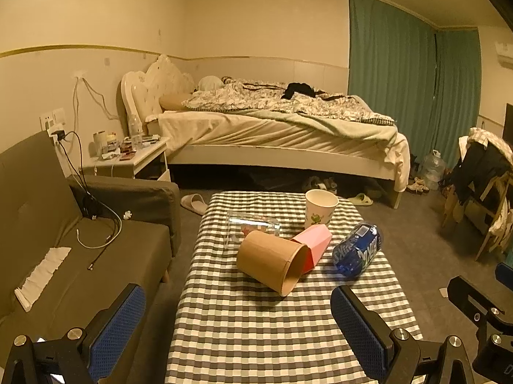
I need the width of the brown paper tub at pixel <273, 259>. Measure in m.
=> 0.072 m
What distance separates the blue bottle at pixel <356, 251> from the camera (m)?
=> 0.331 m
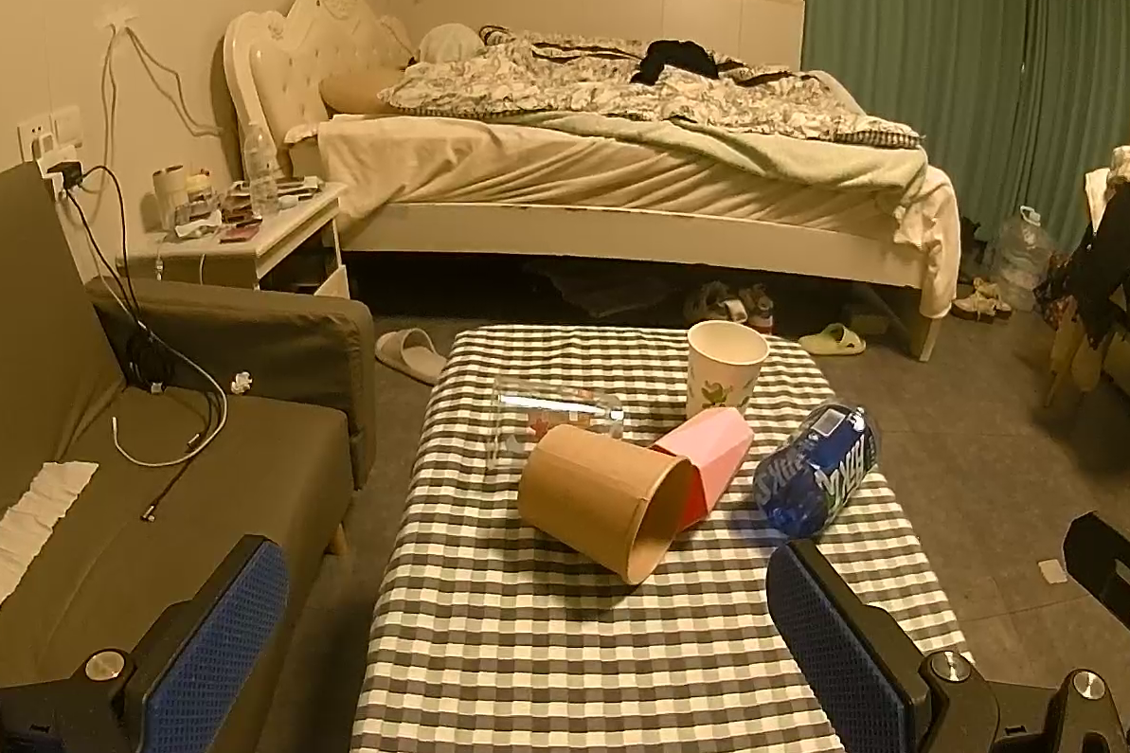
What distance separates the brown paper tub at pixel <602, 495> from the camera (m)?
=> 0.332 m
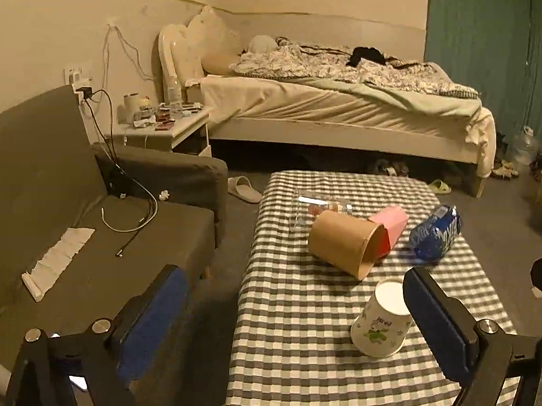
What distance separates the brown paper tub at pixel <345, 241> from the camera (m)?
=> 0.358 m
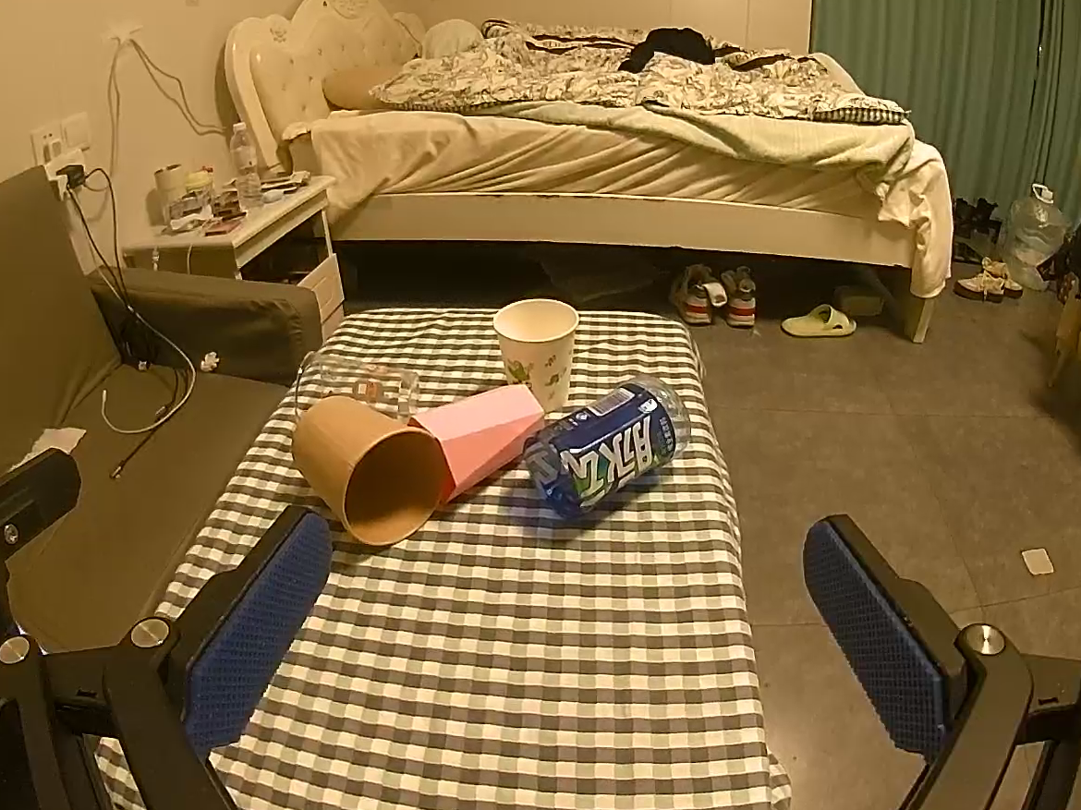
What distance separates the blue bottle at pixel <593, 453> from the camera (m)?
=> 0.365 m
